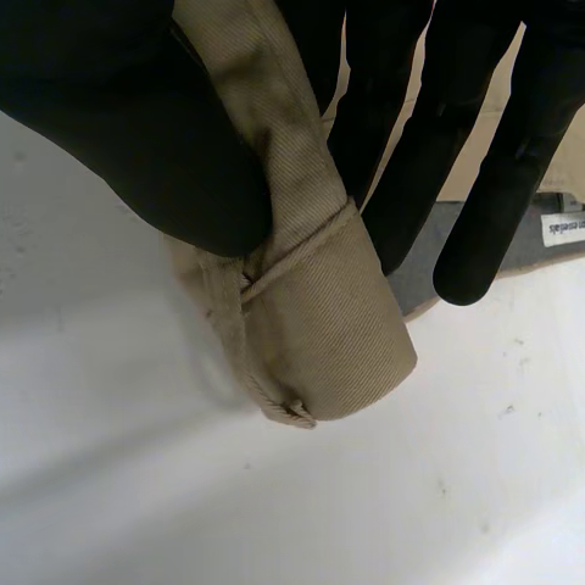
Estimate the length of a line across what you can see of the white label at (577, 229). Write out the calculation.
Real size ~ 1.8 cm
Edges: (575, 212), (579, 242)
Size in the image = sqrt((579 - 575)**2 + (242 - 212)**2) = 30 px
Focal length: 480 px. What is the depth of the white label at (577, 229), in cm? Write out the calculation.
Distance from the camera = focal length * real size / size in the image = 480 * 1.8 / 30 = 28.8 cm
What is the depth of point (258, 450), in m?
0.169
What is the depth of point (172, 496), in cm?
15.3
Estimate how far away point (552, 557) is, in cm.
24.4
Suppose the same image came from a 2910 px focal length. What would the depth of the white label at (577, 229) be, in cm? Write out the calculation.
Distance from the camera = focal length * real size / size in the image = 2910 * 1.8 / 30 = 174.6 cm
